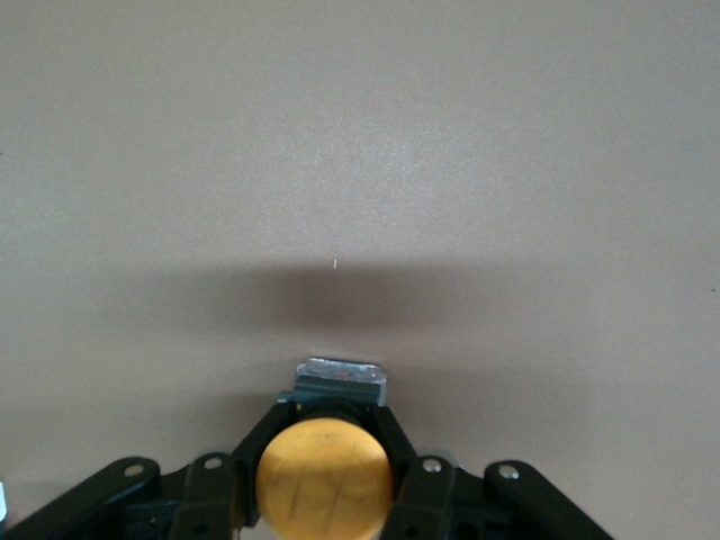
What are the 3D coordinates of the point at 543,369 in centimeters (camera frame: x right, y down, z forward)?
(8.3, 4.5, 19.9)

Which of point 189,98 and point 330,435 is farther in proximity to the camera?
point 189,98

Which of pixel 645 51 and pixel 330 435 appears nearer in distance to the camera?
pixel 330 435

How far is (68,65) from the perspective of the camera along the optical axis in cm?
18.5

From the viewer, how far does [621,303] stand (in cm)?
19.7

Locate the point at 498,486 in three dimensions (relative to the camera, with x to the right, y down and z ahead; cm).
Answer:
(3.3, 5.3, 10.6)

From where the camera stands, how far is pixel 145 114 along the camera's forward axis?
0.187 metres

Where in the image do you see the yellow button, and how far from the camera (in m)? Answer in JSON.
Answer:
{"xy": [324, 478], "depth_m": 0.120}

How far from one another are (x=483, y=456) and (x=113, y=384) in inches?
6.84

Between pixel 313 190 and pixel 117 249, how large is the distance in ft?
0.298

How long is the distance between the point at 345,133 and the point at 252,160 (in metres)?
0.042

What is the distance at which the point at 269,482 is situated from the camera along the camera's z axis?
0.120 meters

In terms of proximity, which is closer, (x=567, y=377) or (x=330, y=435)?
(x=330, y=435)

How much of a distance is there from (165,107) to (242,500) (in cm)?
15.9

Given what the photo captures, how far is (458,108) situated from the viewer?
189 millimetres

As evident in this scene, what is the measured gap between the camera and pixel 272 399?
0.199 m

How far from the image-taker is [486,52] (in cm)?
18.7

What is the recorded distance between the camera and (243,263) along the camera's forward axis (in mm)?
193
